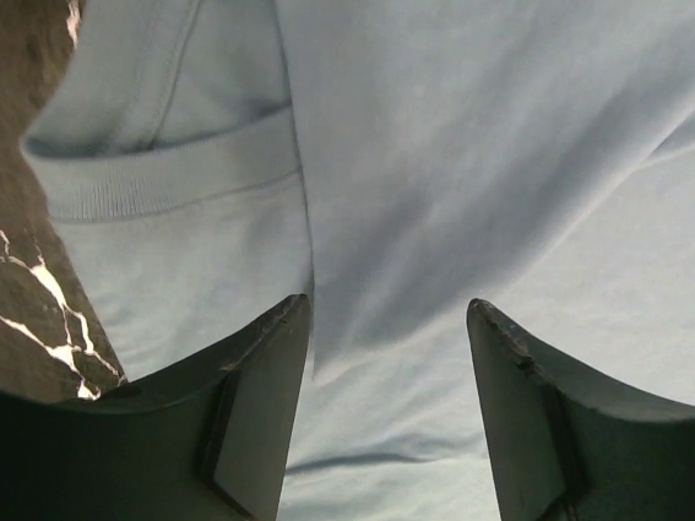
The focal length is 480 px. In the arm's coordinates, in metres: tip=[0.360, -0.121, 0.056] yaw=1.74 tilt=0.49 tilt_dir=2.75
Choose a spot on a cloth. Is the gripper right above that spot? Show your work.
Cloth: at (401, 135)
Spot straight below the gripper: (358, 247)
Gap right in the picture ≈ 0.016 m
Gap up in the picture ≈ 0.043 m
Picture right, in the arm's axes = (cos(yaw), sin(yaw)) = (cos(1.74), sin(1.74)) = (-0.168, 0.986)
Picture up, in the arm's axes = (-sin(yaw), cos(yaw)) = (-0.986, -0.168)
Move = gap right × picture right + gap up × picture up = 0.016 × (-0.168, 0.986) + 0.043 × (-0.986, -0.168) = (-0.045, 0.009) m
Target = tip + move = (0.360, -0.121) + (-0.045, 0.009) = (0.315, -0.112) m
Length of the move = √((-0.045)² + 0.009²) = 0.046 m
Lined up (within 0.02 m)? 0.046 ≥ 0.02, so no
